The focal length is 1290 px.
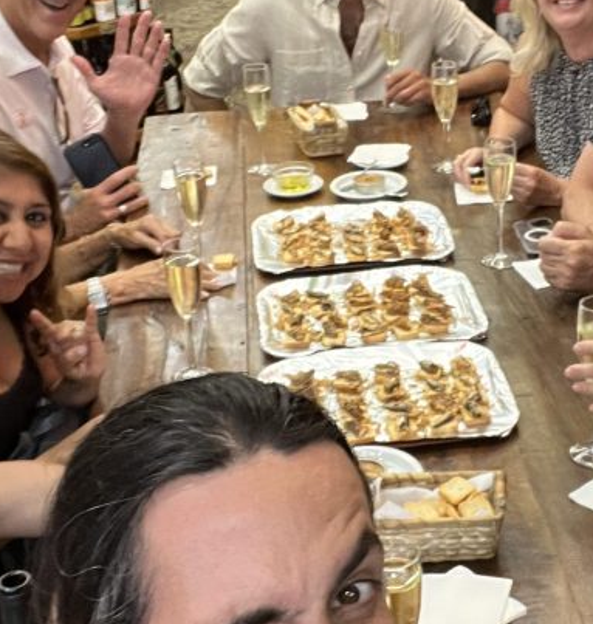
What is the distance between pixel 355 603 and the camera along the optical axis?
0.94m

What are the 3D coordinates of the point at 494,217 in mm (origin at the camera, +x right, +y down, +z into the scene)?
(450, -214, 2908)

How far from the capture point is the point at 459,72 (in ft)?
13.2

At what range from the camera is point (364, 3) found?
404cm

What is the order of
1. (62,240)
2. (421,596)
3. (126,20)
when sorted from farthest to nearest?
(126,20), (62,240), (421,596)

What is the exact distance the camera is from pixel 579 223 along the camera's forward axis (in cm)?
285

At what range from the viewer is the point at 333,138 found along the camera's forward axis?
3.32 metres

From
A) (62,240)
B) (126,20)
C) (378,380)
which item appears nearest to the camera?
(378,380)

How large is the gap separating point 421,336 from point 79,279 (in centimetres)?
100

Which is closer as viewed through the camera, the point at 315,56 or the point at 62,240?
the point at 62,240

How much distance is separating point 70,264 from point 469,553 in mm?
1502

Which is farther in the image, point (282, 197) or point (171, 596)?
point (282, 197)

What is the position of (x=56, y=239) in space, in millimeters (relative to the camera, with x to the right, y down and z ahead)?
(-446, -136, 2499)

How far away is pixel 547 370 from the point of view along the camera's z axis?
2.20 m

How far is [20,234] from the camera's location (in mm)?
2358

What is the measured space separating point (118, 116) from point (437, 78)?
0.96 meters

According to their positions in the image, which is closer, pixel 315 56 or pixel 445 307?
pixel 445 307

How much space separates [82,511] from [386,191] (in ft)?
7.10

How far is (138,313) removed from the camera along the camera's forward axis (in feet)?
8.64

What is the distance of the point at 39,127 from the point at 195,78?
671 millimetres

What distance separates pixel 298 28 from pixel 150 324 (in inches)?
69.8

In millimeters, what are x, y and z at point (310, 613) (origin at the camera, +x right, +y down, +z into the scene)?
(10, 208, 893)

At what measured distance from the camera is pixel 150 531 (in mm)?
909
